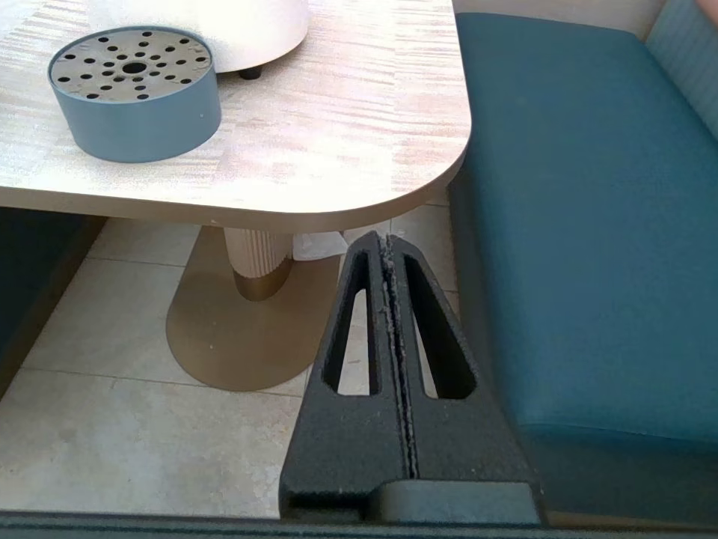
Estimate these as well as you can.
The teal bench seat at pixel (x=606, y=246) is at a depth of 782 mm.
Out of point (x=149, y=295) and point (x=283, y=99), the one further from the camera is point (x=149, y=295).
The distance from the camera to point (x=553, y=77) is 1136 mm.
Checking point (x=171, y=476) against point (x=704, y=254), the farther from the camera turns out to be point (x=171, y=476).
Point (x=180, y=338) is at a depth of 1126 mm.
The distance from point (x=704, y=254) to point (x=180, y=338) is 1054 mm.
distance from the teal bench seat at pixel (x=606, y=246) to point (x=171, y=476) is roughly 899 mm
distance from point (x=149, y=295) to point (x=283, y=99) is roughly 920 mm
